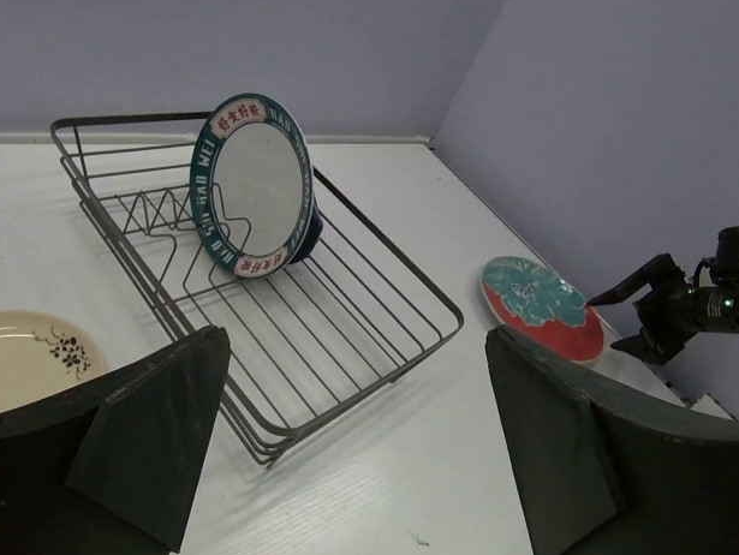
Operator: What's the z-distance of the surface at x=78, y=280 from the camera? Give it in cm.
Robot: 47.9 cm
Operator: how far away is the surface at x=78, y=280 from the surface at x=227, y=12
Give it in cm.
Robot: 41.5 cm
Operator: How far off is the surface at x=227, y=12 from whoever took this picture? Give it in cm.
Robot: 64.4 cm
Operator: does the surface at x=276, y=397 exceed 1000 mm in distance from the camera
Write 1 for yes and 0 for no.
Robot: 0
